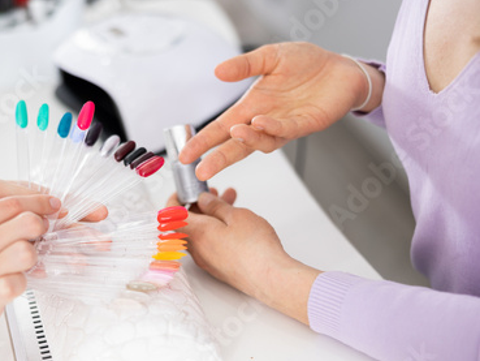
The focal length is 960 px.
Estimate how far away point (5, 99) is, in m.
1.268
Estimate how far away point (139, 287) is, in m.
0.785
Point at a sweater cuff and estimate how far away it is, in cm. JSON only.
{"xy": [329, 301], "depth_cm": 78.2}
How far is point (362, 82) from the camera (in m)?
0.943
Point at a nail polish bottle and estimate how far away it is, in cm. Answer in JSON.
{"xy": [181, 170], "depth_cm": 90.7}
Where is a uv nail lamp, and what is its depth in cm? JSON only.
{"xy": [147, 73], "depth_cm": 109.8}
